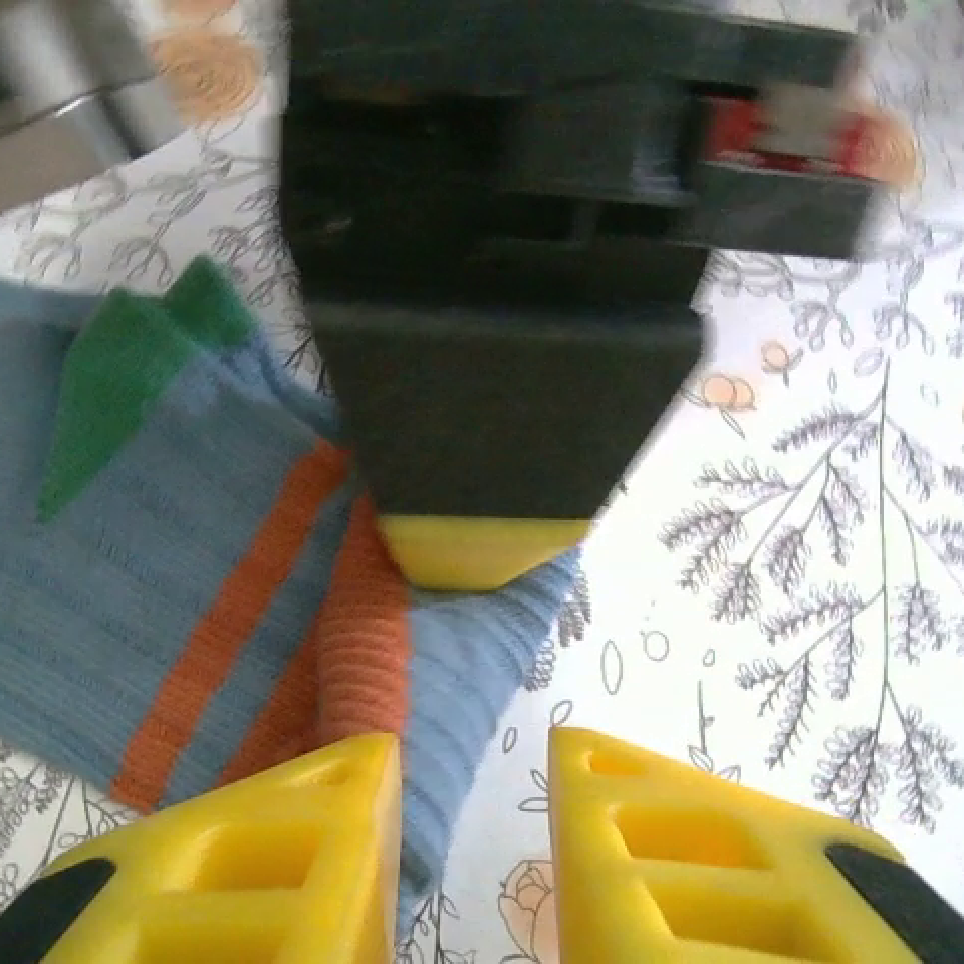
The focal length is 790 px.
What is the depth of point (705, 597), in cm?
17.5
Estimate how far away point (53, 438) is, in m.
0.164
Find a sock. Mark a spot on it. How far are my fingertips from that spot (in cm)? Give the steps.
Where the fingertips would meet: pixel (469, 769), depth ≈ 9.4 cm
Sock: pixel (97, 541), depth ≈ 15.8 cm
Forward = object depth - fingertip depth = 15.8 - 9.4 = 6.4 cm
Right of the fingertips ≈ -7.4 cm
Down from the fingertips ≈ -2.3 cm
Distance = √(forward² + right² + down²) = √(6.4² + (-7.4)² + (-2.3)²) = 10.1 cm
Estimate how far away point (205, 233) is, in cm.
20.5
